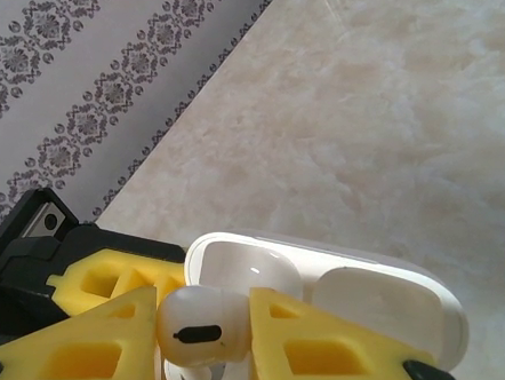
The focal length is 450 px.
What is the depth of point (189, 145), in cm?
60.6
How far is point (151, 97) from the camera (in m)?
0.701
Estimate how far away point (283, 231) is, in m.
0.441
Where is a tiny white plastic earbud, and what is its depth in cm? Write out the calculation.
Position in the image: (203, 322)
Opposite edges: (203, 286), (203, 365)
Size in pixels = 365 - 286 = 79 px
Real size ≈ 1.4 cm
Distance from the camera = focal length · real size / size in pixels = 450 · 1.4 / 79 = 8.0 cm
